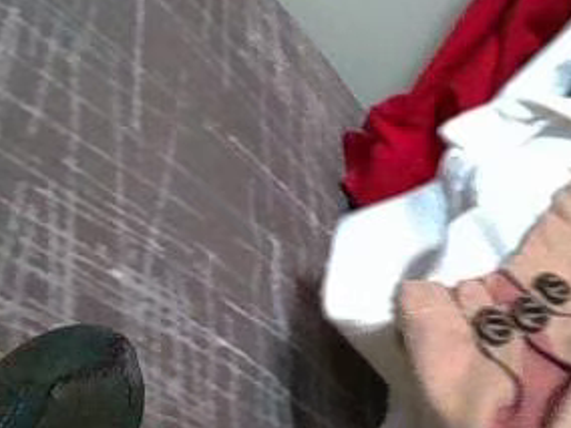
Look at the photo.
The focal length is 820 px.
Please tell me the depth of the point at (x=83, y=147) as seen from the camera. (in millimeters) 254 mm
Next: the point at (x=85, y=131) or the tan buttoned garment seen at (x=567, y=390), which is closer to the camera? the tan buttoned garment seen at (x=567, y=390)
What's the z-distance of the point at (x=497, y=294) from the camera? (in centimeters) 22.3 cm
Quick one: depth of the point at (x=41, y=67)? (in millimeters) 257 mm
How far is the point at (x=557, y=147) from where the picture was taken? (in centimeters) 27.8 cm
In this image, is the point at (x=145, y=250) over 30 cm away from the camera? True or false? false
